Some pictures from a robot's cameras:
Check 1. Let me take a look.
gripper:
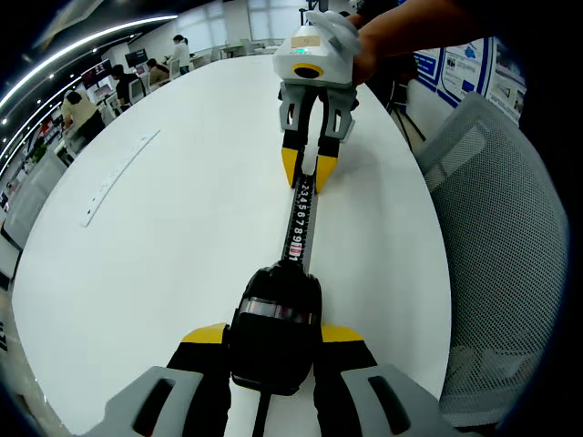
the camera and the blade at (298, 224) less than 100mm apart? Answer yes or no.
no
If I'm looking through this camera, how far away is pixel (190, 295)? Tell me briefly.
Its depth is about 174mm.
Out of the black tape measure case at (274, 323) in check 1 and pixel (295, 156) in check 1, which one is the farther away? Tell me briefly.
Pixel (295, 156) in check 1 is further.
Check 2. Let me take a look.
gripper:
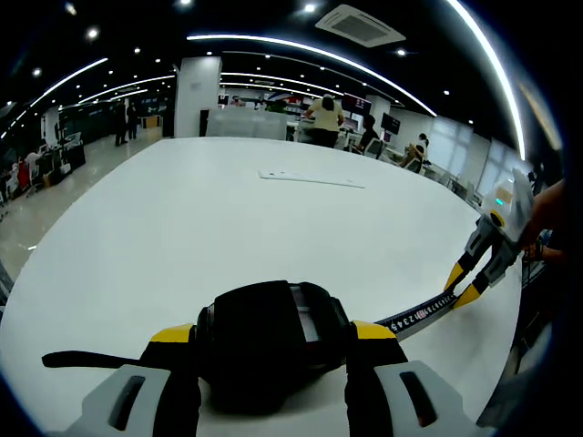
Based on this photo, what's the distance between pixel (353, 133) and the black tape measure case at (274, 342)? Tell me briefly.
About 4568mm.
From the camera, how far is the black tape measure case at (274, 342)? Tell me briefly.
65mm or so.
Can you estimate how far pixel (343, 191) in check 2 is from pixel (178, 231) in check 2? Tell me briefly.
382mm
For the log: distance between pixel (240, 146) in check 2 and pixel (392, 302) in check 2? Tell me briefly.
Best guess: 719mm.
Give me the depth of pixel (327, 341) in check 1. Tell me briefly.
83mm from the camera.
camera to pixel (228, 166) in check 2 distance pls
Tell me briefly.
The depth is 478mm.
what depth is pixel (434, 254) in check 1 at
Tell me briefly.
Depth: 184mm.
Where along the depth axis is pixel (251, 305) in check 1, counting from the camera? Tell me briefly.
Depth: 88mm.
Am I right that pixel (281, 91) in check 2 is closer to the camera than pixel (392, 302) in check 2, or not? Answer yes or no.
no
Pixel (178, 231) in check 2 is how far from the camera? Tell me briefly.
Its depth is about 235mm.
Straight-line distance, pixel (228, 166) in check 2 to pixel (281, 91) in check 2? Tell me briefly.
About 6807mm apart.
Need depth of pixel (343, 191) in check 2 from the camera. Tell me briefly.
Looks like 459mm.
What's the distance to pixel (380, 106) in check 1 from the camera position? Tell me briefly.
It's about 411mm away.
